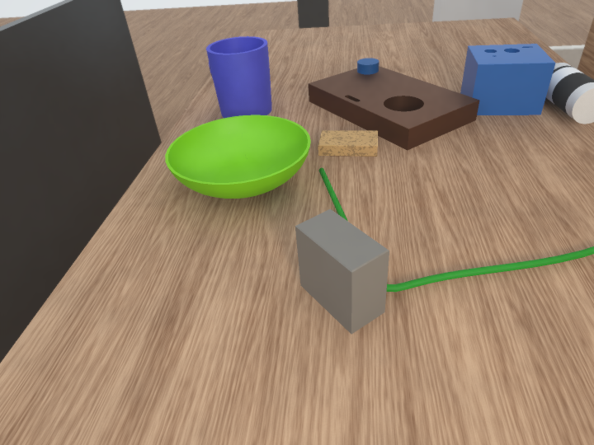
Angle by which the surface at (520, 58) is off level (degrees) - 0 deg
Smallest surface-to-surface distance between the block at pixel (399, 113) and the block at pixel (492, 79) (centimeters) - 0.5 centimetres
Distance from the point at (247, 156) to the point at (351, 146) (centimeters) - 12.2 centimetres
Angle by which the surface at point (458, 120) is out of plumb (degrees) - 0 deg
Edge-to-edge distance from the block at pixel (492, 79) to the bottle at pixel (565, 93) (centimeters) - 0.6 centimetres
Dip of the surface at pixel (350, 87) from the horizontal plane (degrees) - 0 deg
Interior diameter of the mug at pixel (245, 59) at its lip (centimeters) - 7.1 centimetres
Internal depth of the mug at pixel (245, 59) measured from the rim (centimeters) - 8.5 centimetres
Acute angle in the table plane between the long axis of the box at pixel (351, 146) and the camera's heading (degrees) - 78 deg
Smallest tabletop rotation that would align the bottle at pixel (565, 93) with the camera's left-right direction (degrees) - 88 deg
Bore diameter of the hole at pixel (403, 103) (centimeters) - 4.9 centimetres
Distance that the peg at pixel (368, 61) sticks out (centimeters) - 1.4 centimetres
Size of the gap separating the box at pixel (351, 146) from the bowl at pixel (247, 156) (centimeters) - 2.6 centimetres
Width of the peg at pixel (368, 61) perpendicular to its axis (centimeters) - 3.1 centimetres
